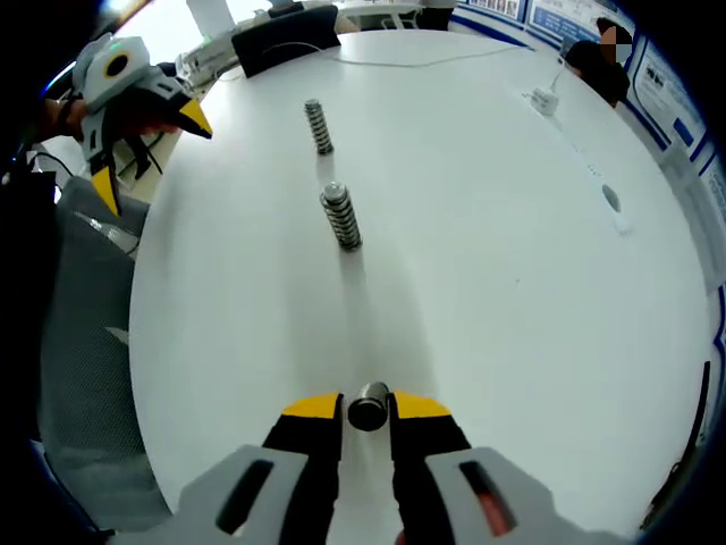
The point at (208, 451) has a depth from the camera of 12.3 cm.
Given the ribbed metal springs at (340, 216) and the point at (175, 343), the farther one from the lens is the point at (175, 343).
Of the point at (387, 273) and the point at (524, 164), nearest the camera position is the point at (387, 273).
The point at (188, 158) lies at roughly 23.6 cm from the camera.
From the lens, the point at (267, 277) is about 16.4 cm away.
